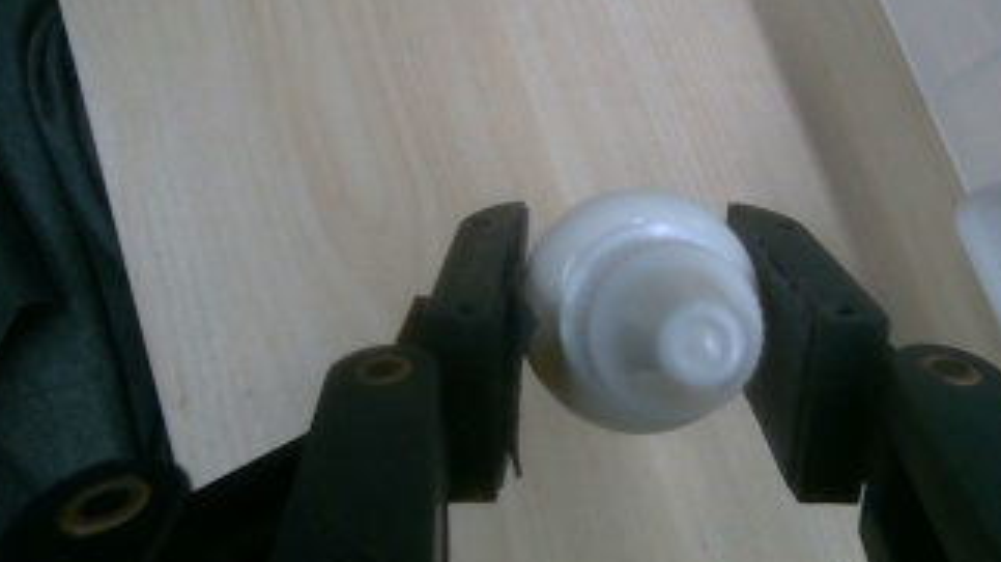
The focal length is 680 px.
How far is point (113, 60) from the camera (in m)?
0.18
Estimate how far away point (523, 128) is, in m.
0.18
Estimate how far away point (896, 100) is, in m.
0.18
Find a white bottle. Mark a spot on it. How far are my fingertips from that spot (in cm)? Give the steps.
Where the fingertips would meet: pixel (614, 250), depth ≈ 11.2 cm
White bottle: pixel (641, 349), depth ≈ 7.5 cm
Ahead = object depth − fingertip depth = 7.5 − 11.2 = -3.7 cm
Right of the fingertips ≈ 0.0 cm
Down from the fingertips ≈ 0.9 cm
Distance = √(ahead² + right² + down²) = √((-3.7)² + 0.0² + 0.9²) = 3.8 cm
